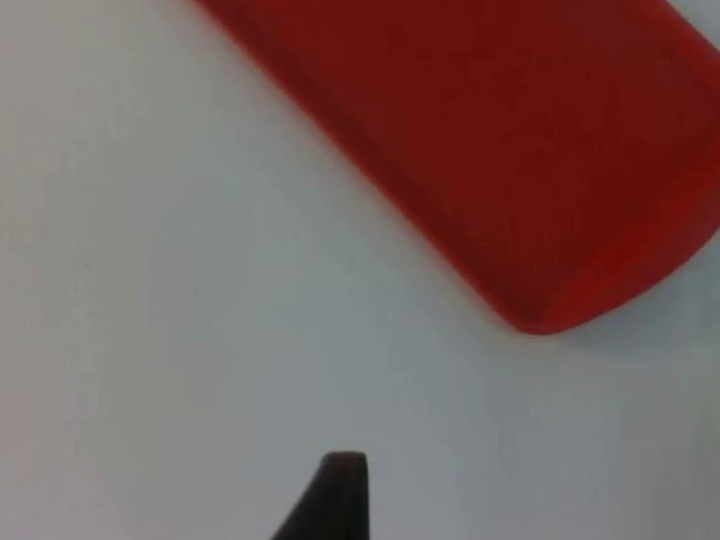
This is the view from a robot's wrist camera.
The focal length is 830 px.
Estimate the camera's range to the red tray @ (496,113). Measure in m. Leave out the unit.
0.502
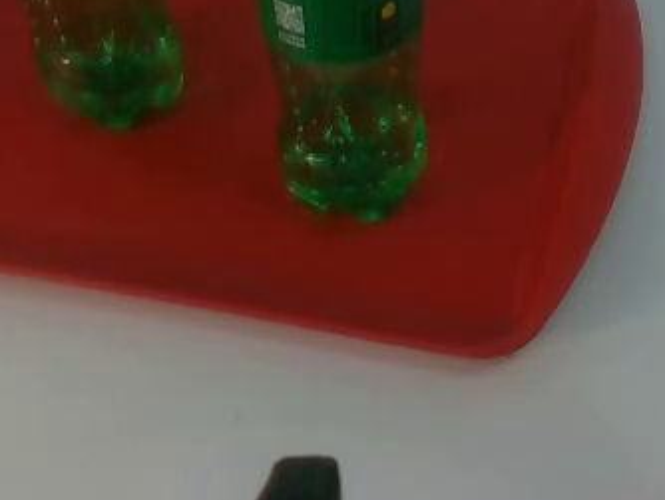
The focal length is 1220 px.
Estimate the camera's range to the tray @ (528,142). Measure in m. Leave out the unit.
0.526
